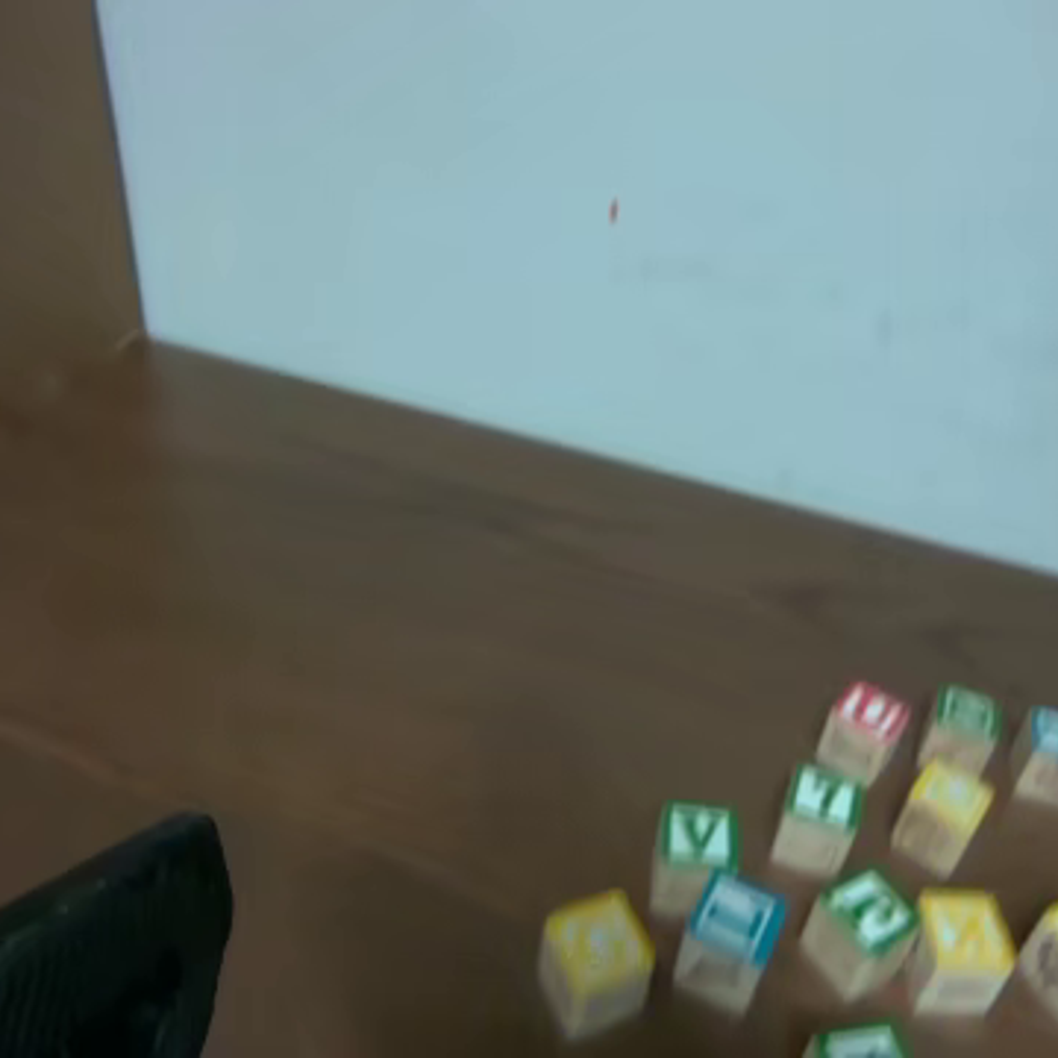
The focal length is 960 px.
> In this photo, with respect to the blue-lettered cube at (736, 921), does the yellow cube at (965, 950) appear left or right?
right
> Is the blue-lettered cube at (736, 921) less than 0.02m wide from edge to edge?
no
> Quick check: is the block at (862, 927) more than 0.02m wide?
yes
